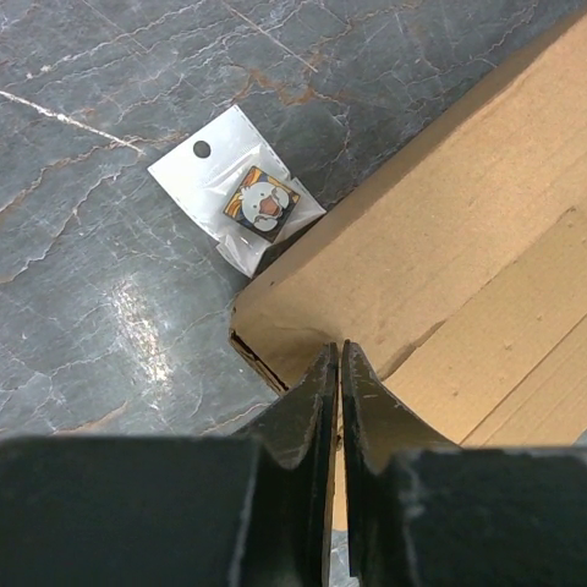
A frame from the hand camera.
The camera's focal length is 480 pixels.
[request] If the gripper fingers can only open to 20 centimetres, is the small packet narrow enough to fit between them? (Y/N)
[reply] Y.
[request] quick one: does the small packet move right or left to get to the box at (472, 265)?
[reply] right
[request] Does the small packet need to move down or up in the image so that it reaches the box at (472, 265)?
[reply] down
